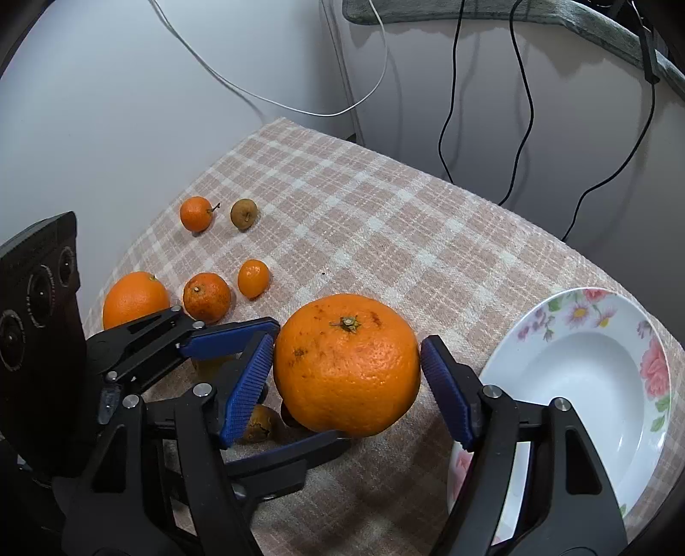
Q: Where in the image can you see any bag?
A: no bag in this image
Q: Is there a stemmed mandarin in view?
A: yes
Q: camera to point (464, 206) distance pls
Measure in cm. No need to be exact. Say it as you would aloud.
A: nineteen centimetres
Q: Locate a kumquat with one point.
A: (253, 278)
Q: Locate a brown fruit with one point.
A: (243, 214)
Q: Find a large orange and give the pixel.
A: (346, 364)
